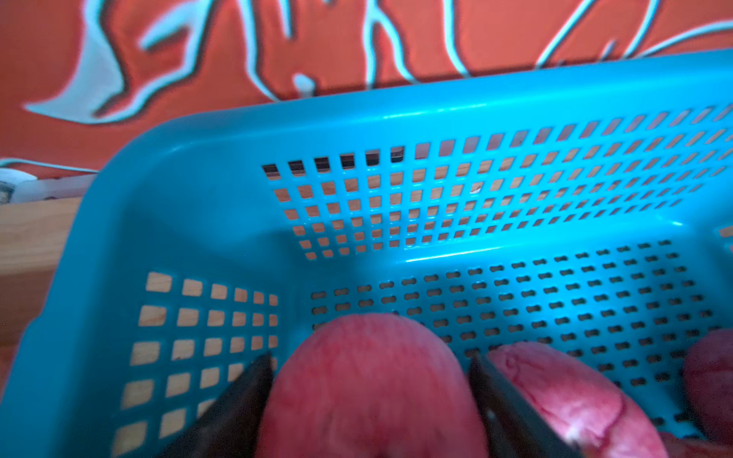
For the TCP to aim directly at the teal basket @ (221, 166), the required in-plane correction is 58mm left and 61mm up.
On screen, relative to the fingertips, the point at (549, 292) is higher.
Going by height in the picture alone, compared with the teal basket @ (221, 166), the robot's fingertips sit lower.
